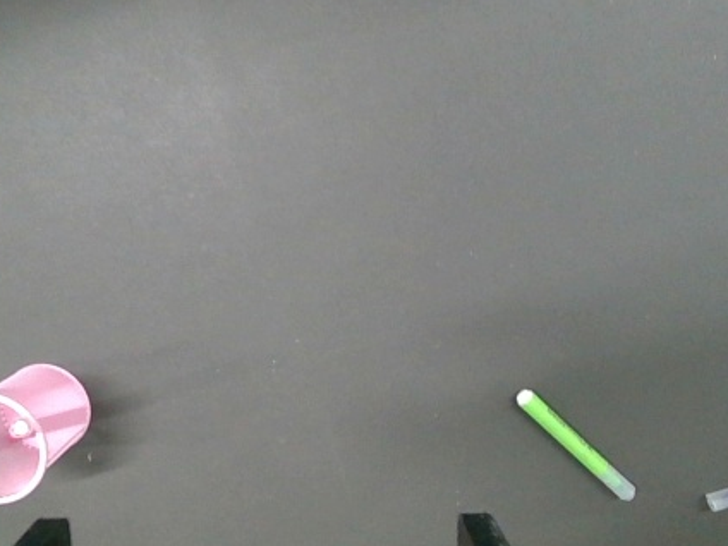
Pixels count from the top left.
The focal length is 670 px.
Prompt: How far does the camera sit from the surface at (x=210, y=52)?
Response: Roughly 0.536m.

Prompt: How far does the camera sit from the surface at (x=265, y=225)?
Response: Roughly 0.555m.

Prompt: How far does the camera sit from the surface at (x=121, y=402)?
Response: Roughly 0.574m.

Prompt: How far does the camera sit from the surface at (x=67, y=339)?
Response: Roughly 0.566m.

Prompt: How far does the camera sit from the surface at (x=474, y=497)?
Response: Roughly 0.588m.

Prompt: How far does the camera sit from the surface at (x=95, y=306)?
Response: Roughly 0.562m.

